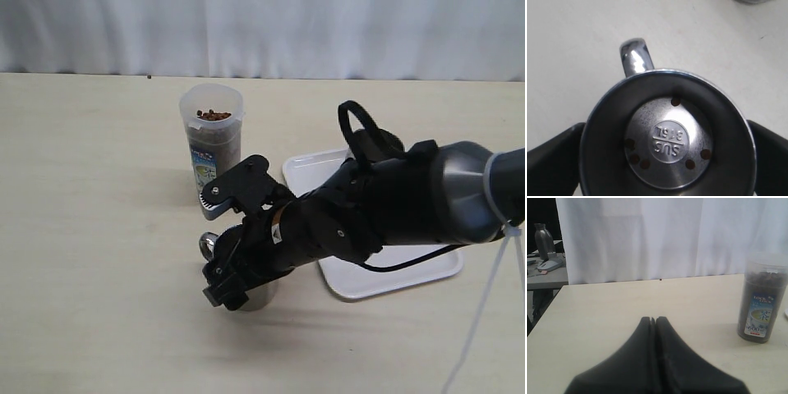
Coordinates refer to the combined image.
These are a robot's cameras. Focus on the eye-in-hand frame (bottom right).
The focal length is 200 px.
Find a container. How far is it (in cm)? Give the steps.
Position in the image: (761, 300)
Edges: (757, 342), (769, 253)
Apparent size = sqrt((769 - 757)^2 + (342 - 253)^2) = 90 px
Actual size ≈ 17.6 cm
Distance from the camera = focal length * actual size / apparent size = 200 * 17.6 / 90 = 39.1 cm
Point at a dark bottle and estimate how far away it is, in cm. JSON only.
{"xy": [544, 239], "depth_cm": 93.6}
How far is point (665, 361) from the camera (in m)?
0.078
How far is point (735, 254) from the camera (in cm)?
69.1
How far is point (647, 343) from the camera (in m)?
0.084
